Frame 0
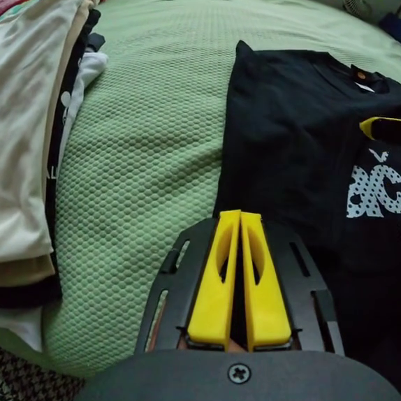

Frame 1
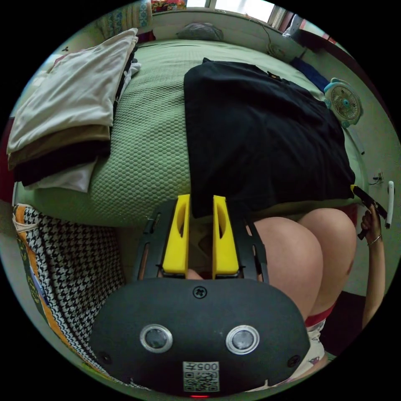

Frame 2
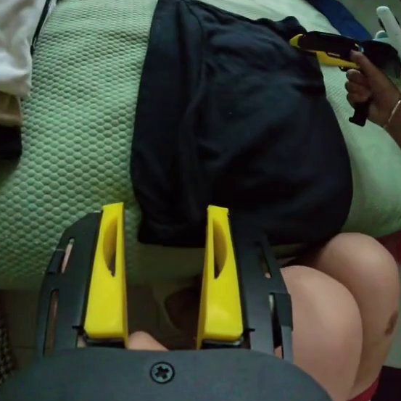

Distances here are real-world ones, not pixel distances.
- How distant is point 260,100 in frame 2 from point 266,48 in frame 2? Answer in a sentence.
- As the crow flies, point 266,48 in frame 2 to point 260,100 in frame 2 is 2.3 inches.
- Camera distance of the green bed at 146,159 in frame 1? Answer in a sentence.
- Relative to the camera, the green bed at 146,159 in frame 1 sits at a depth of 8.4 inches.
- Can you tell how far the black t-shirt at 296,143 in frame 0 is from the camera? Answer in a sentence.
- From the lens, the black t-shirt at 296,143 in frame 0 is about 10.0 inches away.
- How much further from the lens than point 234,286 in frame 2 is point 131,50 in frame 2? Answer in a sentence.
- Along the viewing axis, point 131,50 in frame 2 lies beyond point 234,286 in frame 2 by 2.3 inches.
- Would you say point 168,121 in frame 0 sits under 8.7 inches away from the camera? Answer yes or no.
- no
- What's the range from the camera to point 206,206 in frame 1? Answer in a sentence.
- The z-distance from the camera to point 206,206 in frame 1 is 9.2 inches.
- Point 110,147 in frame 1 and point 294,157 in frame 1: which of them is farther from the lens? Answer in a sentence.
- Of point 110,147 in frame 1 and point 294,157 in frame 1, the camera is farther from point 294,157 in frame 1.
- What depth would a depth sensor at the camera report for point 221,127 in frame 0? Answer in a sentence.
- The z-distance from the camera to point 221,127 in frame 0 is 10.9 inches.
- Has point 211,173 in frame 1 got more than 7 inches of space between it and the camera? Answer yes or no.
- yes
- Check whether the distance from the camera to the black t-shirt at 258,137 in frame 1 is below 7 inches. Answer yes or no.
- no
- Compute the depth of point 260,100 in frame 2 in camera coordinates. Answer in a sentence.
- The range from the camera to point 260,100 in frame 2 is 6.3 inches.
